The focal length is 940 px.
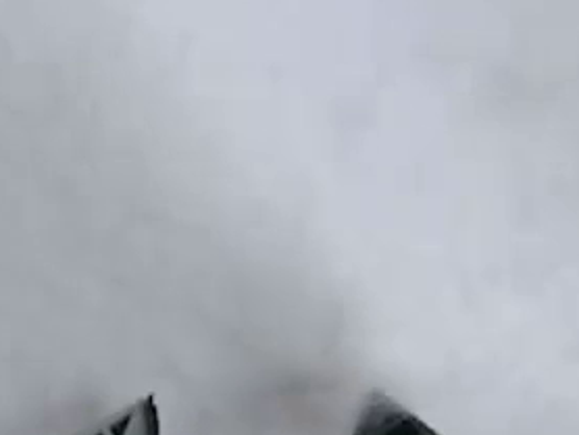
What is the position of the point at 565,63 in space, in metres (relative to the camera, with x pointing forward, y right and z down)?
(0.108, 0.030, -0.017)

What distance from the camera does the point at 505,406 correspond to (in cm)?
11.6

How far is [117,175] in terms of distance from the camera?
10.4 cm

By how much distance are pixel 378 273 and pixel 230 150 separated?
22 millimetres

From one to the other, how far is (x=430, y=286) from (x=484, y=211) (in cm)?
1.0

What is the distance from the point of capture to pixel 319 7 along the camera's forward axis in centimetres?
10.4

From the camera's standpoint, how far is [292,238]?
108mm

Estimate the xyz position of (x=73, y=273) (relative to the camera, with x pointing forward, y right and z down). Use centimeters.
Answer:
(10.6, -2.4, 0.6)

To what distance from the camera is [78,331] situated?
10.7cm

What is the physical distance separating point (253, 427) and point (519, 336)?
33 mm

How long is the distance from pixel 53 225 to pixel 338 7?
4.0 cm

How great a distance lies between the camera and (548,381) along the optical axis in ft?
0.38

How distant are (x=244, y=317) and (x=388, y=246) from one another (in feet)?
0.06

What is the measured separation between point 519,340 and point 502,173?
20 mm

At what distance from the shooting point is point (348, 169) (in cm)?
10.8

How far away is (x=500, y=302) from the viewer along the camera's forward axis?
0.371ft

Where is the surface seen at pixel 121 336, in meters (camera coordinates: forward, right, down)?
(0.108, -0.019, 0.014)

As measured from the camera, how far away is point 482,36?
4.20 inches
